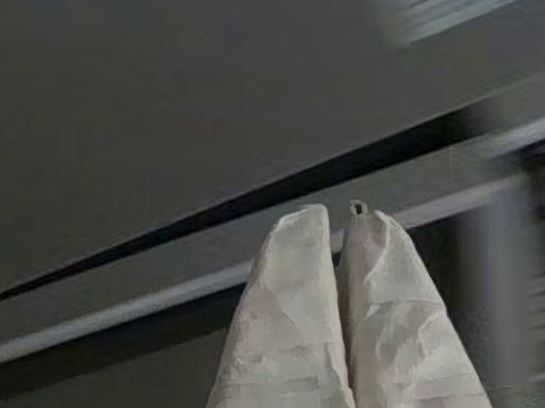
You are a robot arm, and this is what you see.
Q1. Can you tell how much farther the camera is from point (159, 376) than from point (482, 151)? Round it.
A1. 3 inches

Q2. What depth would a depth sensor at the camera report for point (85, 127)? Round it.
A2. 19 inches

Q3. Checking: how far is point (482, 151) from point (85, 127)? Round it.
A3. 9 inches

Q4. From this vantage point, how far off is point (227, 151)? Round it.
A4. 16 inches

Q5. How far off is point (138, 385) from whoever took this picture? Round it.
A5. 17 inches

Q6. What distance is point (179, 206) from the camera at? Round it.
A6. 16 inches

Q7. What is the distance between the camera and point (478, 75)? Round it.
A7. 15 inches

